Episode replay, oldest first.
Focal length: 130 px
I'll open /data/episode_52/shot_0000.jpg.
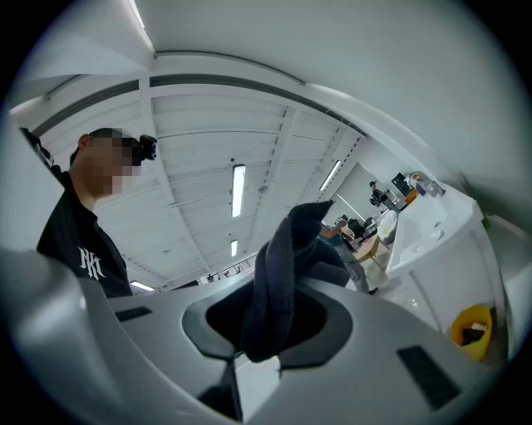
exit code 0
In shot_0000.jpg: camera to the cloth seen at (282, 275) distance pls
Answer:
0.07 m.
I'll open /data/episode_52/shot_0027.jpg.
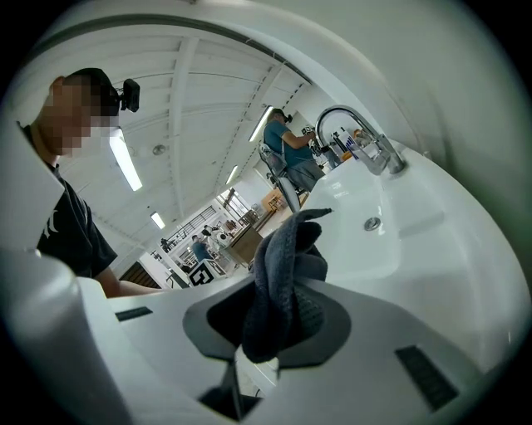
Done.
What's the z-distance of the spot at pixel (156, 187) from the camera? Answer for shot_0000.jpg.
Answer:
1.57 m.
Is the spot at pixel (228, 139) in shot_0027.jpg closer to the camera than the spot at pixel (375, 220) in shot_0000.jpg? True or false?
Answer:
True.
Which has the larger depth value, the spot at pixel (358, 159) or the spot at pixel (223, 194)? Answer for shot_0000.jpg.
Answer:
The spot at pixel (358, 159).
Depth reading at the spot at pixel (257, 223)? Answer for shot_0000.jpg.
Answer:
4.11 m.
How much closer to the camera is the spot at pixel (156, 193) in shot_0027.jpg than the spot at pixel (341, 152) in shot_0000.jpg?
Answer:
1.35 m.
